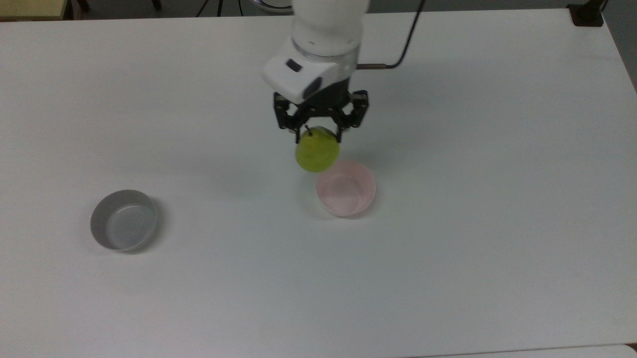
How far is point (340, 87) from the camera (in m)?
0.583
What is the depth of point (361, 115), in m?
0.666
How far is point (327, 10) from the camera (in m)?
0.463
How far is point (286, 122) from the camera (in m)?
0.672
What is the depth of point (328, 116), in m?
0.668
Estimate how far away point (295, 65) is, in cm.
52.9
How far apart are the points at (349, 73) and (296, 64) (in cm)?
7.2
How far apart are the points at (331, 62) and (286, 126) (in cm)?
17.7
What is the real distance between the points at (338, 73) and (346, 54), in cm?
3.0
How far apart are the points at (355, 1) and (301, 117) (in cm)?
22.9
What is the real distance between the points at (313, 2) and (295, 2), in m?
0.029
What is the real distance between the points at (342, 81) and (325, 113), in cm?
8.8
